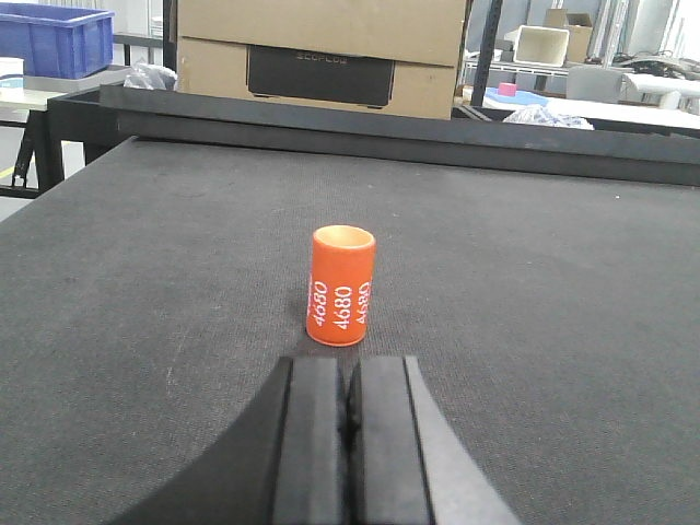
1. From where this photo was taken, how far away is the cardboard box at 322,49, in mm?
It's about 869 mm away.
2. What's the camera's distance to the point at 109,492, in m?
Depth: 0.264 m.
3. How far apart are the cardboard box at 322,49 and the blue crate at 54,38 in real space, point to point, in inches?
It comes to 32.1 in.
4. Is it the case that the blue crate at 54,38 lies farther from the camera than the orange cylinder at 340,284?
yes
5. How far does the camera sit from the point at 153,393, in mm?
330 mm from the camera.
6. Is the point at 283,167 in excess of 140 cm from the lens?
no
